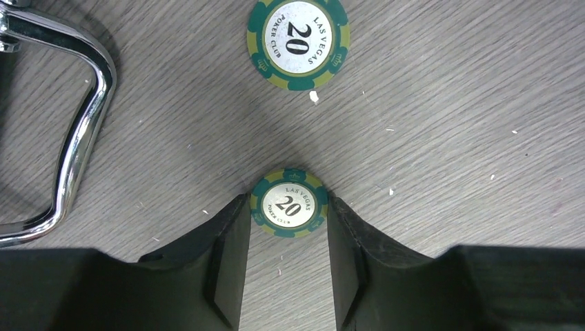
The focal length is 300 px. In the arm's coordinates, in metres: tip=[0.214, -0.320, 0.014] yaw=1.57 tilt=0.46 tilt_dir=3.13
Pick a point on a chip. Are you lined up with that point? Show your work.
Chip: at (297, 29)
Spot straight below the gripper: (286, 202)
Offset right in the picture: about 0.005 m
Offset up in the picture: about 0.079 m
Picture right, in the arm's axes = (cos(yaw), sin(yaw)) = (cos(1.57), sin(1.57)) = (0.001, 1.000)
Picture up, in the arm's axes = (-sin(yaw), cos(yaw)) = (-1.000, 0.001)
Move = offset right * picture right + offset up * picture up = 0.005 * (0.001, 1.000) + 0.079 * (-1.000, 0.001) = (-0.079, 0.005) m
Goal = tip + move = (0.214, -0.320) + (-0.079, 0.005) = (0.135, -0.315) m
Length of the move = sqrt((-0.079)^2 + 0.005^2) = 0.079 m
Lined up (within 0.02 m)? 0.079 >= 0.02, so no
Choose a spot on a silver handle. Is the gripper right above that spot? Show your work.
Silver handle: at (29, 25)
Spot straight below the gripper: (286, 202)
Offset right in the picture: about -0.079 m
Offset up in the picture: about 0.080 m
Picture right, in the arm's axes = (cos(yaw), sin(yaw)) = (cos(1.57), sin(1.57)) = (0.001, 1.000)
Picture up, in the arm's axes = (-sin(yaw), cos(yaw)) = (-1.000, 0.001)
Move = offset right * picture right + offset up * picture up = -0.079 * (0.001, 1.000) + 0.080 * (-1.000, 0.001) = (-0.080, -0.079) m
Goal = tip + move = (0.214, -0.320) + (-0.080, -0.079) = (0.134, -0.399) m
Length of the move = sqrt((-0.080)^2 + (-0.079)^2) = 0.112 m
Lined up (within 0.02 m)? 0.112 >= 0.02, so no
